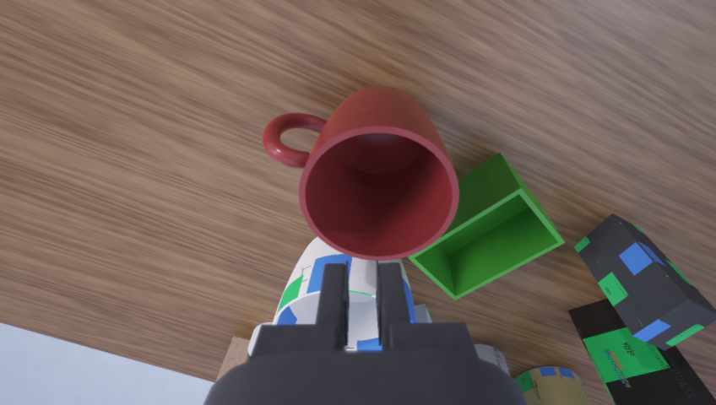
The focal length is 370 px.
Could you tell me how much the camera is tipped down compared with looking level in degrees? 56
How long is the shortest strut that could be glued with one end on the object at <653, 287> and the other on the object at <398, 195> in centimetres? 15
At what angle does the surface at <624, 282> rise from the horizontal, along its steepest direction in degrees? 90
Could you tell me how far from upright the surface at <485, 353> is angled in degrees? 0
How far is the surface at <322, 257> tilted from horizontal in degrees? 84
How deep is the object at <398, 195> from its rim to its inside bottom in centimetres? 8
